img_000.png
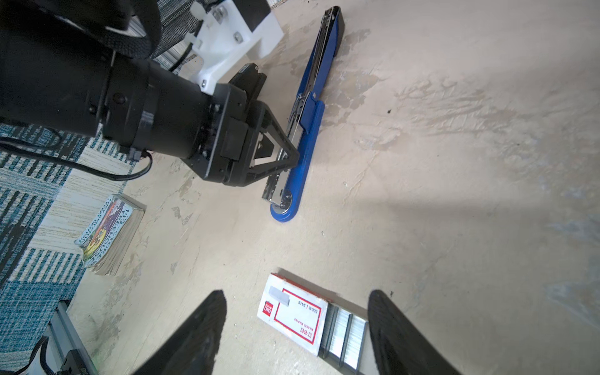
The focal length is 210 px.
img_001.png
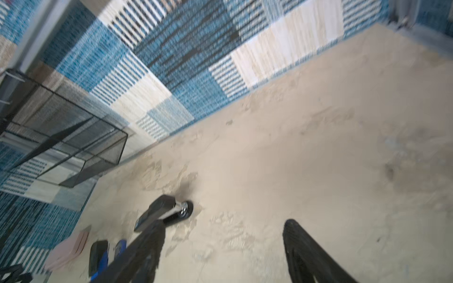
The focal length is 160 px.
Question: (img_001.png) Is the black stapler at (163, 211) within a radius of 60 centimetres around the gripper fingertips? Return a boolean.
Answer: True

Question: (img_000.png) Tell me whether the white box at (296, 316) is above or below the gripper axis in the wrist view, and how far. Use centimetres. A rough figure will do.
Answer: 9 centimetres down.

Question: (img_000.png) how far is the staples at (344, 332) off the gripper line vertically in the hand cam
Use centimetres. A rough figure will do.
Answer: 9 centimetres down.

